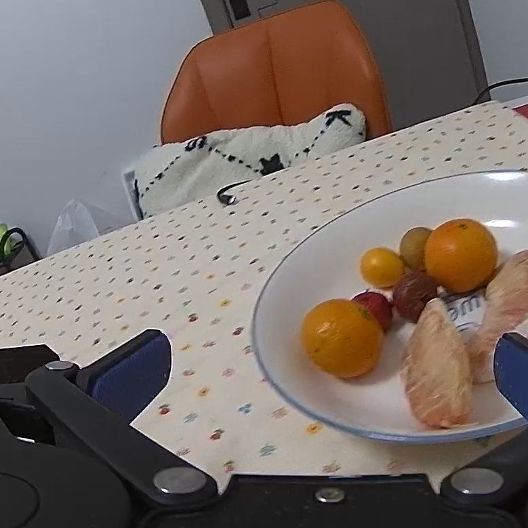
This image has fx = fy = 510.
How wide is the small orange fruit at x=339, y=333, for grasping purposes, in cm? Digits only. 3.9
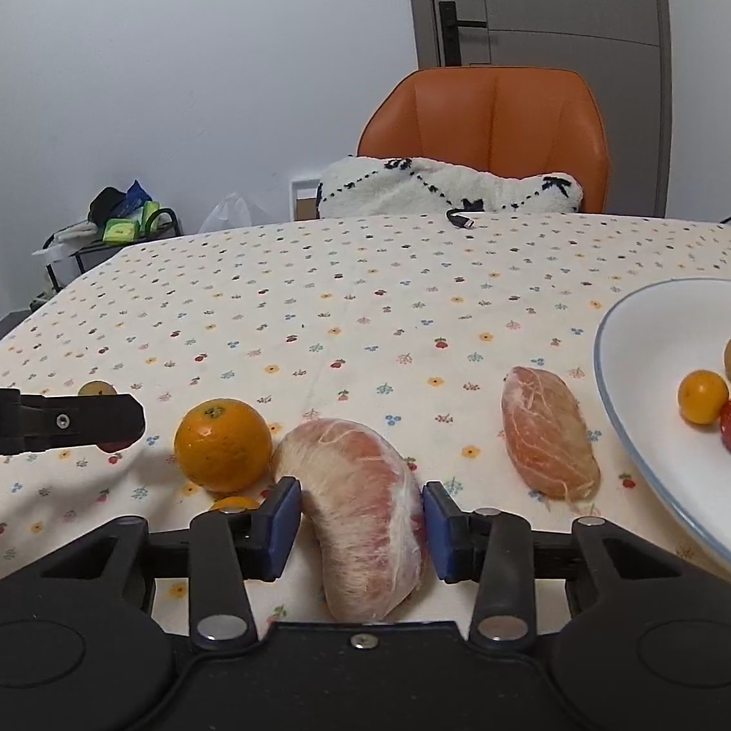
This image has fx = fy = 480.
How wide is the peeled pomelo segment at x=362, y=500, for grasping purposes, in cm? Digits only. 3.2
